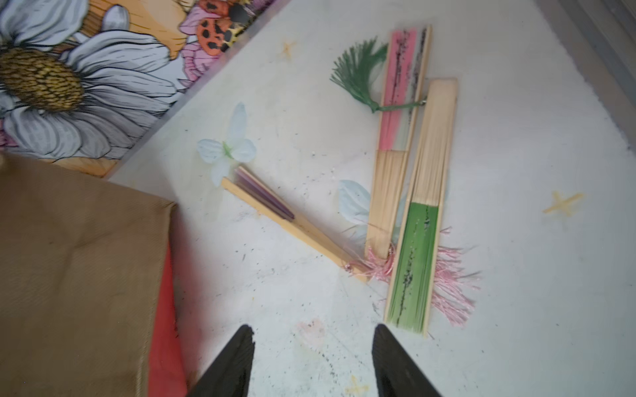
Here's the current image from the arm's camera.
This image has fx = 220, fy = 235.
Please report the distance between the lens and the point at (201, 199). 34.3 cm
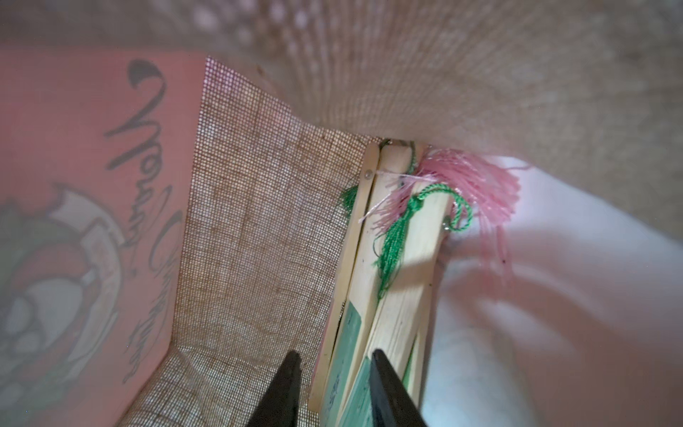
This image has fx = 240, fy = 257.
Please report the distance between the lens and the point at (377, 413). 8.0 cm
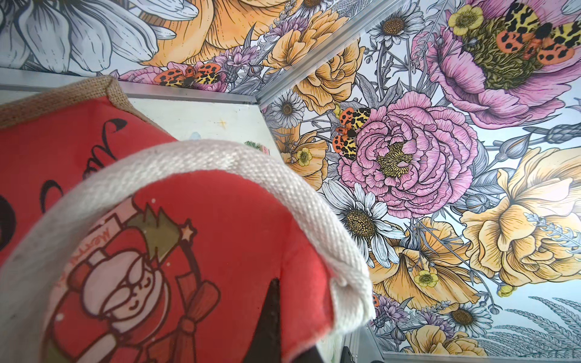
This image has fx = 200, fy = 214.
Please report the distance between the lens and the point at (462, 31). 49.1 cm
